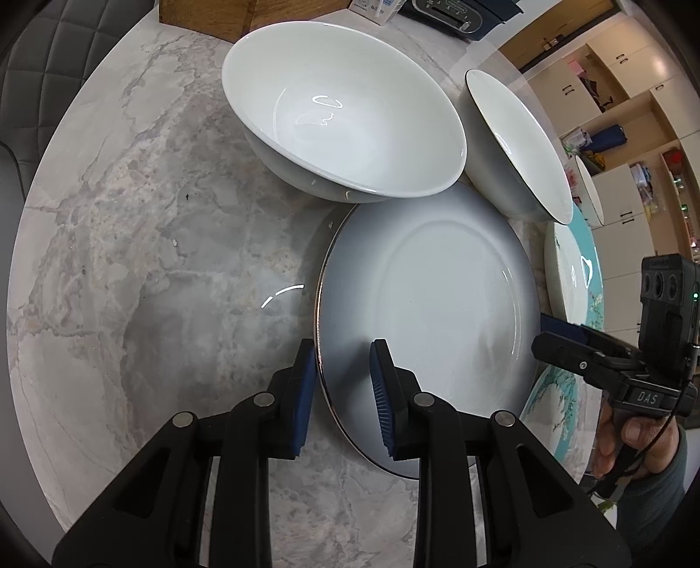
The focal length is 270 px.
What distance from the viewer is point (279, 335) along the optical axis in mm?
138

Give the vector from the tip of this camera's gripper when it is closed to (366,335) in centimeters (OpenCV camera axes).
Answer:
(1.3, -0.3, 2.0)

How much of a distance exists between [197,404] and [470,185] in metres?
0.27

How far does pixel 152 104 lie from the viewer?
128 mm

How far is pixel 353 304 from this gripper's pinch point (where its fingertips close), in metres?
0.03

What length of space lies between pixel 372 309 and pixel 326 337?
0.110 ft

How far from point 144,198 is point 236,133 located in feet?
0.24

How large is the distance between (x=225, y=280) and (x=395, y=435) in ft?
0.36

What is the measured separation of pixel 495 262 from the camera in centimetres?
21.1

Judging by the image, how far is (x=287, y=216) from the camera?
15.2 centimetres

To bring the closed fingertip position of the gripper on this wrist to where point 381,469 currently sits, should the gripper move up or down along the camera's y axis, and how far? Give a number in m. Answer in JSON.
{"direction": "down", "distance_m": 0.089}

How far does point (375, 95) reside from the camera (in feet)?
0.55

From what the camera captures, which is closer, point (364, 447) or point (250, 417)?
point (250, 417)

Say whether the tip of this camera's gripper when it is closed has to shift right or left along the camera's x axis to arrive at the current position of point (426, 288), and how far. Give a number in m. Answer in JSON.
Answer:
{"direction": "right", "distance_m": 0.056}

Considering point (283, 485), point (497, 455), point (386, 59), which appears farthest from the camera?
point (386, 59)

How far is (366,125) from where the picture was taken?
0.17m

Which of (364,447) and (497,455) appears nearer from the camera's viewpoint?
(497,455)

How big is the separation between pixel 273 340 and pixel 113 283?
0.315 ft

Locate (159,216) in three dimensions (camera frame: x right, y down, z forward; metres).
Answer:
(-0.102, -0.035, 0.123)

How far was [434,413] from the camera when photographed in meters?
0.07

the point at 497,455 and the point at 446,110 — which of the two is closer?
the point at 497,455

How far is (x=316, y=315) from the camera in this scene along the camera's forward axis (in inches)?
5.40

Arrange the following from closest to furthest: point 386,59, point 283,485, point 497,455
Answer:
point 497,455 < point 283,485 < point 386,59

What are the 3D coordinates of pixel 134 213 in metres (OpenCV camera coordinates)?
(-0.119, -0.038, 0.117)

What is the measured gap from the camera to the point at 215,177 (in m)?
0.14

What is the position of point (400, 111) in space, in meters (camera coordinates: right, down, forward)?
(0.040, -0.121, 0.166)

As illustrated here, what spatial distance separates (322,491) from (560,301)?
0.29m
